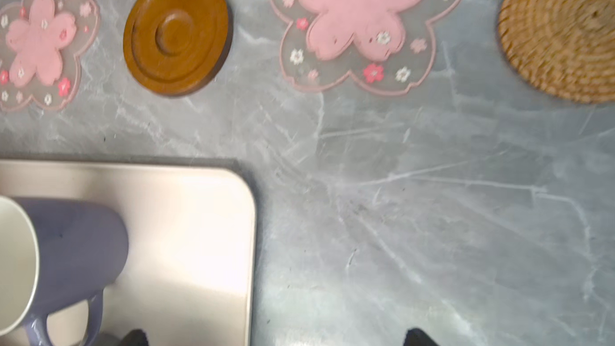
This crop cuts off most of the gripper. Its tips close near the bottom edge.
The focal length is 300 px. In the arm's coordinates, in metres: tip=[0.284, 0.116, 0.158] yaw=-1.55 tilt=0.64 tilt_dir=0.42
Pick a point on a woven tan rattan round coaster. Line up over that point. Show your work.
Woven tan rattan round coaster: pixel (599, 17)
Spot straight below the gripper: (324, 263)
Error right in the image ~ 0.184 m
Error up in the image ~ 0.155 m
Image right, in the arm's axes = (cos(yaw), sin(yaw)) = (cos(-1.55), sin(-1.55)) = (0.021, -1.000)
Image up, in the arm's axes = (-sin(yaw), cos(yaw)) = (1.000, 0.021)
Move = error right * image right + error up * image up = 0.184 * (0.021, -1.000) + 0.155 * (1.000, 0.021) = (0.159, -0.181) m
Goal = tip + move = (0.284, 0.116) + (0.159, -0.181) = (0.443, -0.065) m
Length of the move = sqrt(0.159**2 + (-0.181)**2) = 0.241 m
Lined up already (within 0.02 m)? 0.241 >= 0.02, so no
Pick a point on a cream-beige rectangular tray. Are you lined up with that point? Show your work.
Cream-beige rectangular tray: pixel (181, 228)
Spot straight below the gripper: (324, 263)
Error right in the image ~ -0.124 m
Error up in the image ~ 0.025 m
Image right, in the arm's axes = (cos(yaw), sin(yaw)) = (cos(-1.55), sin(-1.55)) = (0.021, -1.000)
Image up, in the arm's axes = (-sin(yaw), cos(yaw)) = (1.000, 0.021)
Move = error right * image right + error up * image up = -0.124 * (0.021, -1.000) + 0.025 * (1.000, 0.021) = (0.022, 0.125) m
Goal = tip + move = (0.284, 0.116) + (0.022, 0.125) = (0.306, 0.241) m
Length of the move = sqrt(0.022**2 + 0.125**2) = 0.127 m
Lined up (within 0.02 m)? 0.127 >= 0.02, so no
